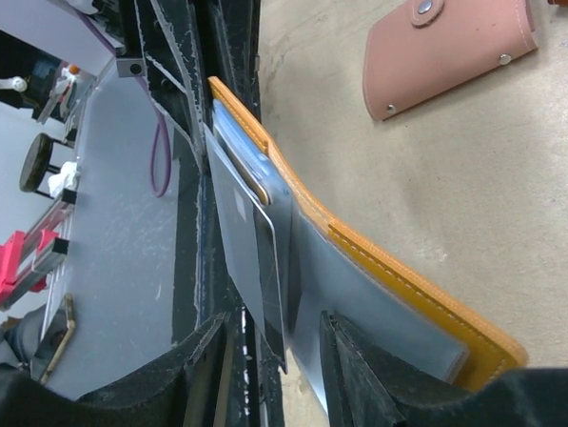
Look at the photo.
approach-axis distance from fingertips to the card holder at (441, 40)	7 in
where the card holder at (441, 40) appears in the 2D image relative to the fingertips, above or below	above
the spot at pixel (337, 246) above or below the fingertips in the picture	above
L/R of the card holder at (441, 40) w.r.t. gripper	right
